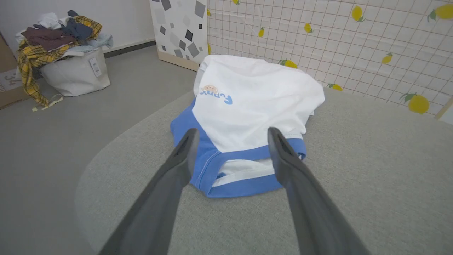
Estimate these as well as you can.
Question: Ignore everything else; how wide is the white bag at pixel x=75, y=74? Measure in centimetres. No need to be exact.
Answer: about 23 centimetres

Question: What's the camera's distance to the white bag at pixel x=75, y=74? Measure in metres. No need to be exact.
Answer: about 1.01 metres

